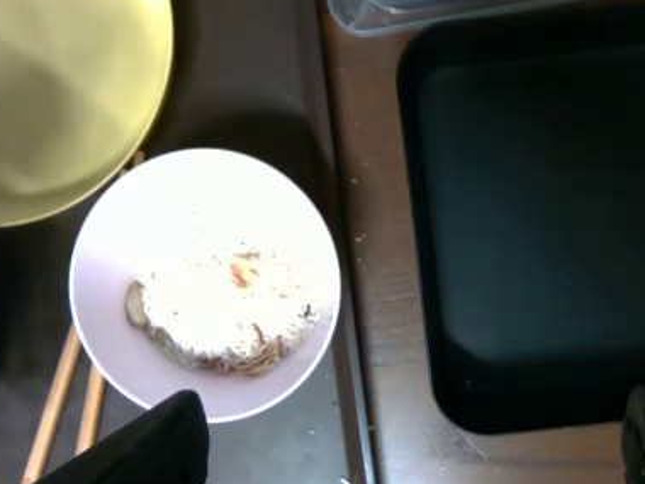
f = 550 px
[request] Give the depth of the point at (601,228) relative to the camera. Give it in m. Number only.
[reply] 0.266
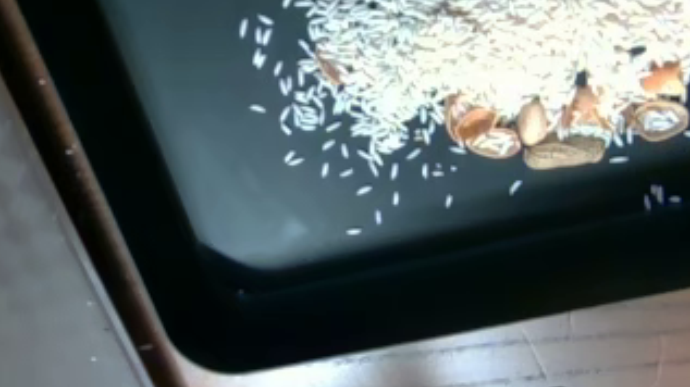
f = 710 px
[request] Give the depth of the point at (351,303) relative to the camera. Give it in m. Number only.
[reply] 0.297
